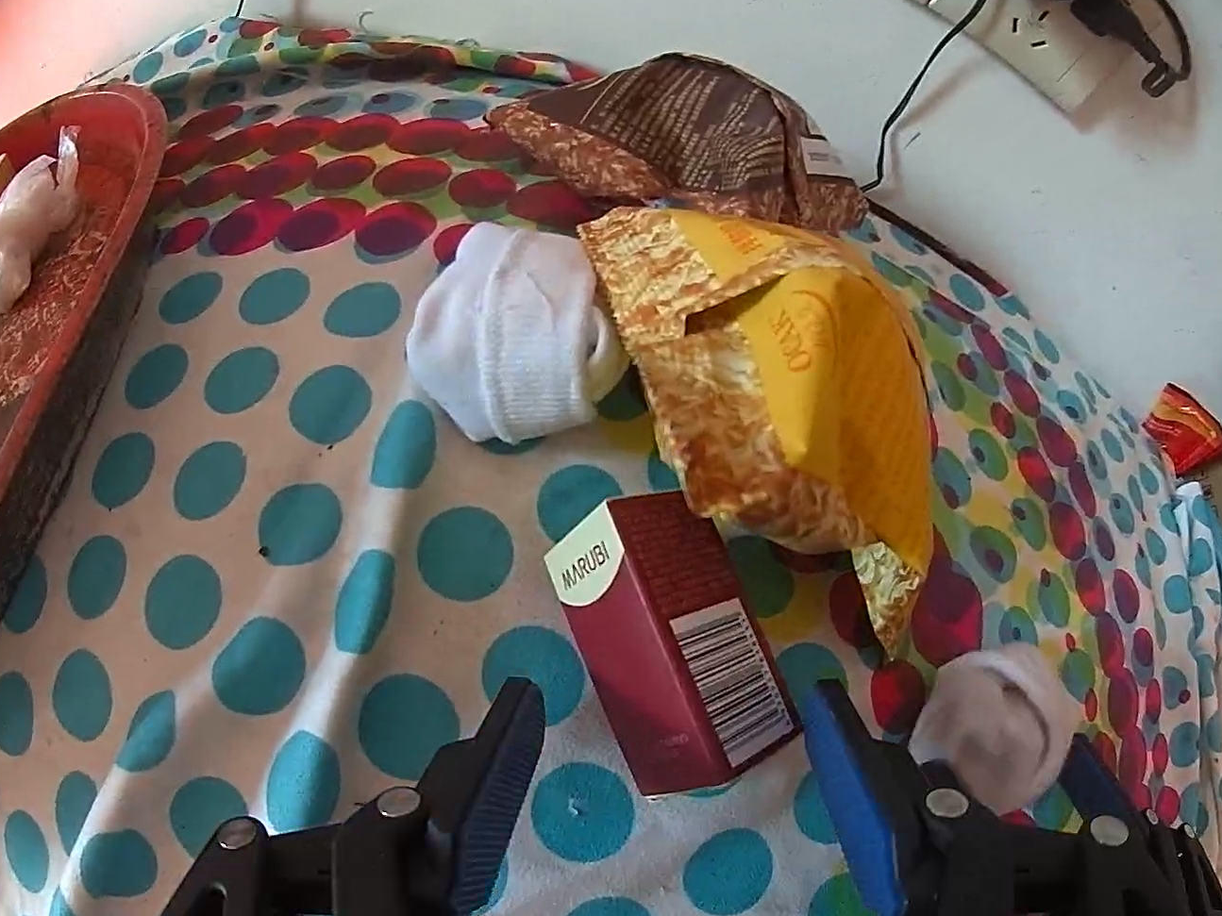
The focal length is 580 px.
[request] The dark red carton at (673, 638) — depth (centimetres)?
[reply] 11.2cm
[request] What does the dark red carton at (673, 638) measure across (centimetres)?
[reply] 3.7cm
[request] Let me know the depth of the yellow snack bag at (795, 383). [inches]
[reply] 3.1in
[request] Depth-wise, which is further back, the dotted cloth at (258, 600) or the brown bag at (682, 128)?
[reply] the brown bag
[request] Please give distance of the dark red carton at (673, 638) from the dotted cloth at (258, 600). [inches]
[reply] 3.9in
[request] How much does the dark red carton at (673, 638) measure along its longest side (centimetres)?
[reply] 6.2cm
